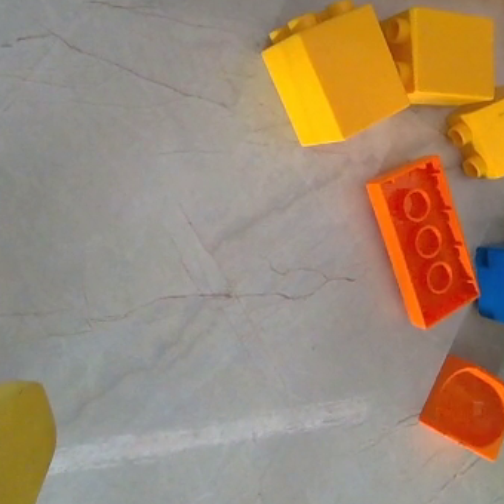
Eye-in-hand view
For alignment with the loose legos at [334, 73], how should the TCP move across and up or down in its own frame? 0.001 m to the left, 0.023 m up
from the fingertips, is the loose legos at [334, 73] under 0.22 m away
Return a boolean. True
